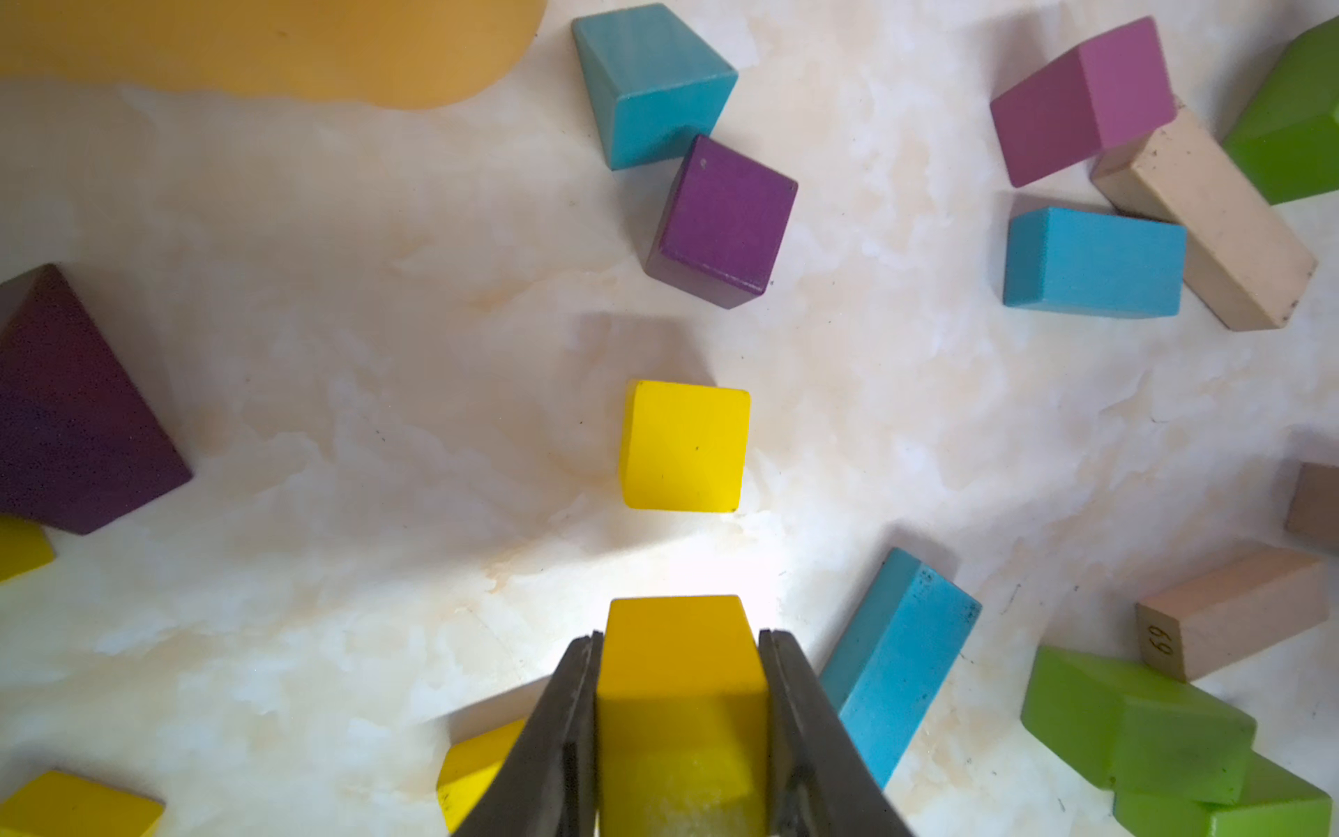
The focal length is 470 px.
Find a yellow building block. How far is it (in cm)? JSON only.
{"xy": [685, 425], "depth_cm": 11.7}
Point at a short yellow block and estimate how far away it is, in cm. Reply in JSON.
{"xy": [476, 757], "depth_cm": 13.0}
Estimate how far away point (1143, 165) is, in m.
0.160
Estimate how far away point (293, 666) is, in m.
0.129
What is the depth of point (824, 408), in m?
0.157
